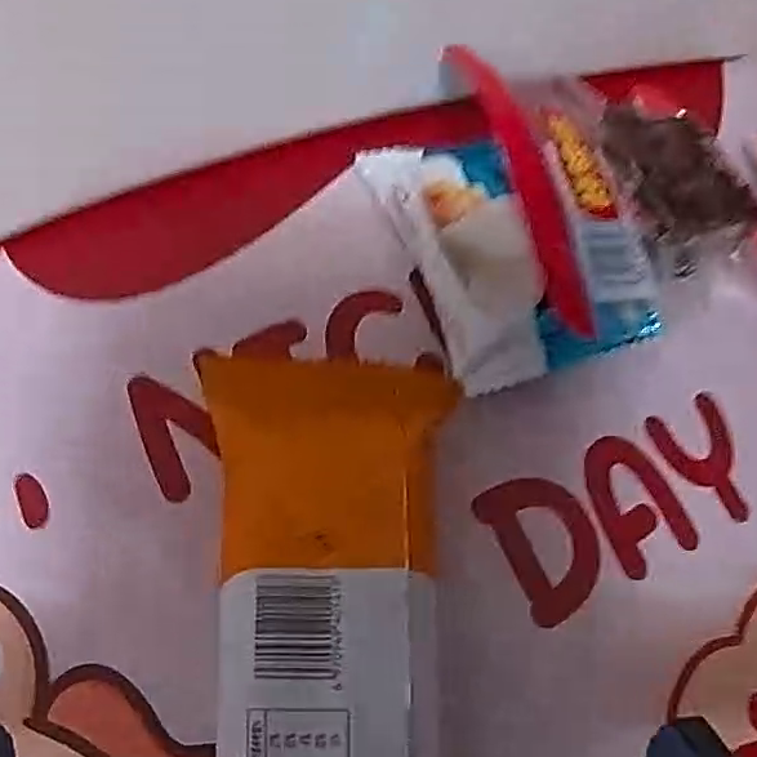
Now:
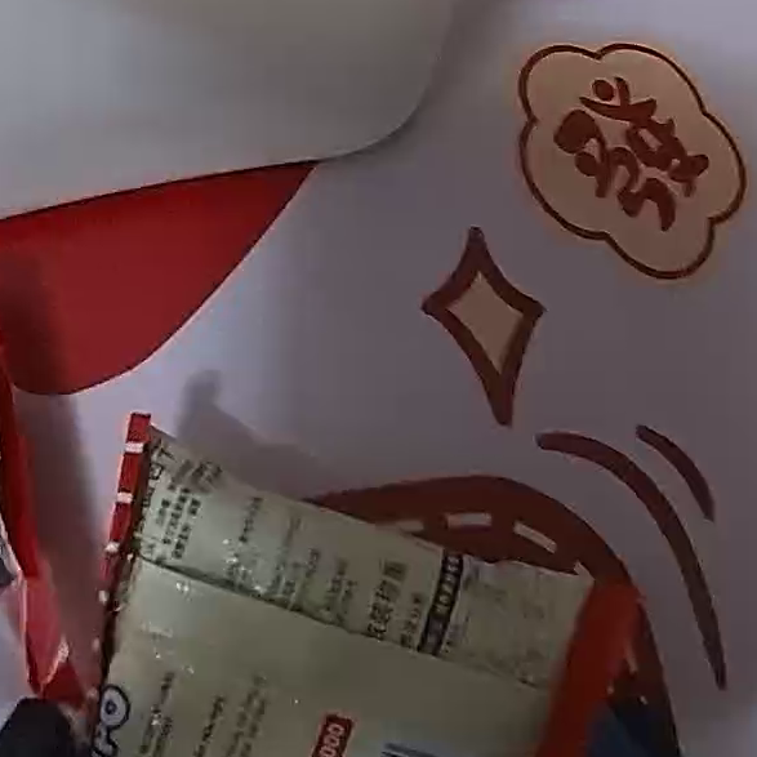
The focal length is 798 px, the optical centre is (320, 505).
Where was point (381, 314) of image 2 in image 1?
out of view
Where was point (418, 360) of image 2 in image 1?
out of view
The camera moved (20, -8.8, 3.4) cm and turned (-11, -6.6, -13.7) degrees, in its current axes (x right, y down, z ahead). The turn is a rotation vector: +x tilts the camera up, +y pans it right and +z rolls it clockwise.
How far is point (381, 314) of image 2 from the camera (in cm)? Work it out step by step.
Same point in image 1: out of view, so can't triangulate
Depth ≈ 13.1 cm
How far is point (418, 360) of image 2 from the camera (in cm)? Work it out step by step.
Same point in image 1: out of view, so can't triangulate
Depth ≈ 13.0 cm
